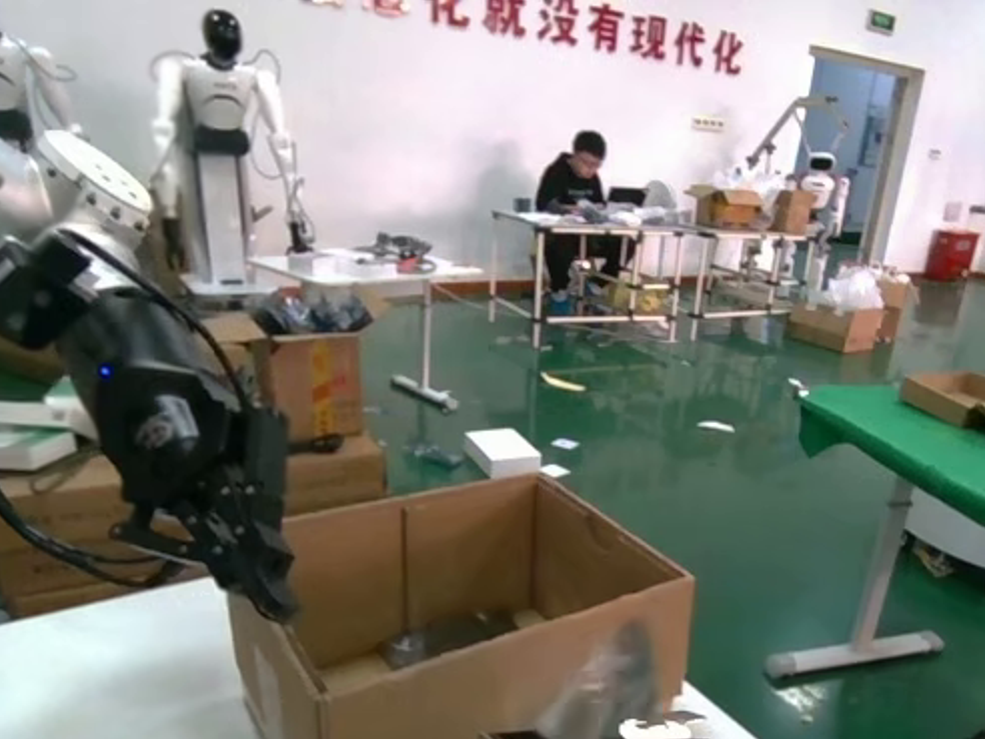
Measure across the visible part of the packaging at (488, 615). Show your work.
Physical size ≈ 34.4 cm
Opposite edges: (260, 730), (640, 540)
Size in pixels = √((640 - 260)² + (730 - 540)²) = 425 px
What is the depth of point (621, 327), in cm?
502.3
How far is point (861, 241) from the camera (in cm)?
715.7
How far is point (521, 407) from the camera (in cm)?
355.5
